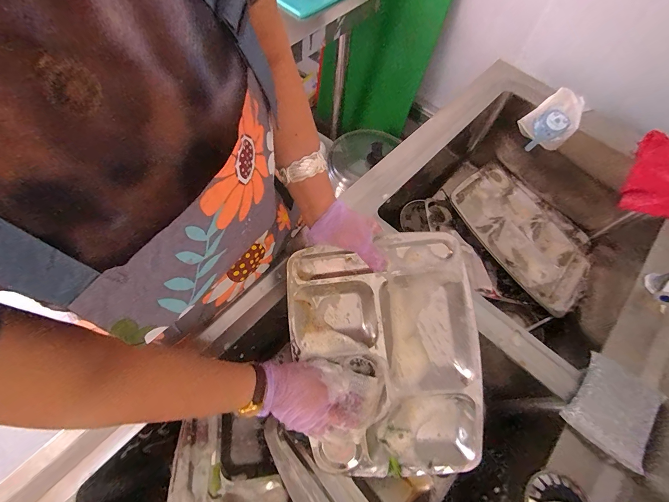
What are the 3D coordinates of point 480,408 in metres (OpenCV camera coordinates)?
(0.200, 0.216, 0.433)

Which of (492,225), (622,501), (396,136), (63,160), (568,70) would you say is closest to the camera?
(63,160)

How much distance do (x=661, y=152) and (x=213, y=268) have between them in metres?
0.874

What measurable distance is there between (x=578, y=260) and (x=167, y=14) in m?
0.868

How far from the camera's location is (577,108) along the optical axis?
0.683 metres

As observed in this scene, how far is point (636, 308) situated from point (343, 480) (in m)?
0.546

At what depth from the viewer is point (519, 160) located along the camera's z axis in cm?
87.0

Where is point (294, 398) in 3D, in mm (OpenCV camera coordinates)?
(-50, 187, 401)

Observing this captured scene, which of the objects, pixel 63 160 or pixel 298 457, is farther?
pixel 298 457

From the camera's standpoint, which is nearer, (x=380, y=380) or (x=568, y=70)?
(x=380, y=380)

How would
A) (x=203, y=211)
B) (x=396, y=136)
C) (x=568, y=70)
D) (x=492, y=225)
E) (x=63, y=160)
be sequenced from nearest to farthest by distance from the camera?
(x=63, y=160) → (x=203, y=211) → (x=492, y=225) → (x=568, y=70) → (x=396, y=136)

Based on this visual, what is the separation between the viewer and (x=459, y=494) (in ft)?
1.543

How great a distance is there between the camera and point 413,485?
491mm

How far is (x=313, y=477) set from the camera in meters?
0.454

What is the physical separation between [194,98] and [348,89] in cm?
110.1

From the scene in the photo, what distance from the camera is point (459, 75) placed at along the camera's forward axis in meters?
1.037

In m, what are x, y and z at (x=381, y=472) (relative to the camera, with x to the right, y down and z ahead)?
(0.068, 0.317, 0.451)

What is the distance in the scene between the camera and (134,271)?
19.0 centimetres

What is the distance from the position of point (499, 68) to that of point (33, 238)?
920mm

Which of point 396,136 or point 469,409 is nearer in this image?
point 469,409

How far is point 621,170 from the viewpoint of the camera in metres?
0.695

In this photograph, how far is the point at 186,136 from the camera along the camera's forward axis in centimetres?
19.2

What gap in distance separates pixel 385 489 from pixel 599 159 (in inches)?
32.35
